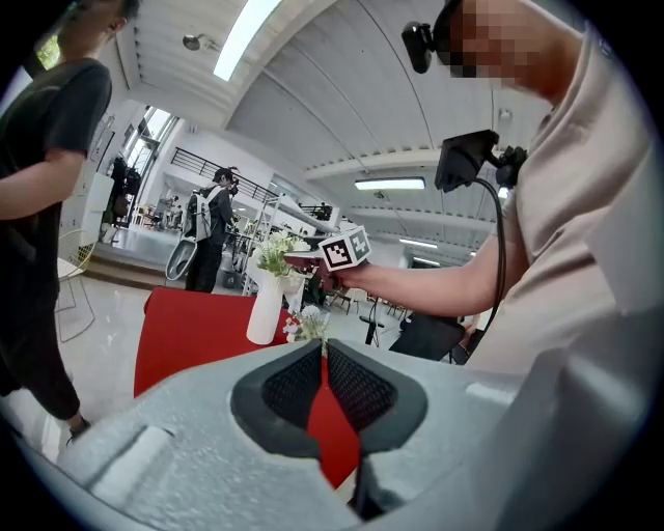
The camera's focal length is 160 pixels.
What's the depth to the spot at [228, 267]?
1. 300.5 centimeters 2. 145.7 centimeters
1.
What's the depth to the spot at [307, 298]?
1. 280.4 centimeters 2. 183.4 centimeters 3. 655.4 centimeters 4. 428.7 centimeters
1.
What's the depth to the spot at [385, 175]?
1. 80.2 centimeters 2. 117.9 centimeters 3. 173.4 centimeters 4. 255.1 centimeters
4.
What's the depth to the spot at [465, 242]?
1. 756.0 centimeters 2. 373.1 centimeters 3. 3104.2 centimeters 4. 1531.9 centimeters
2.
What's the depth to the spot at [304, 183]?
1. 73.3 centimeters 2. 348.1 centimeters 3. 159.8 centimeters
2.
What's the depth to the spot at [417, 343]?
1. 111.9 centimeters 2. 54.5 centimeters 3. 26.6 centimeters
1.
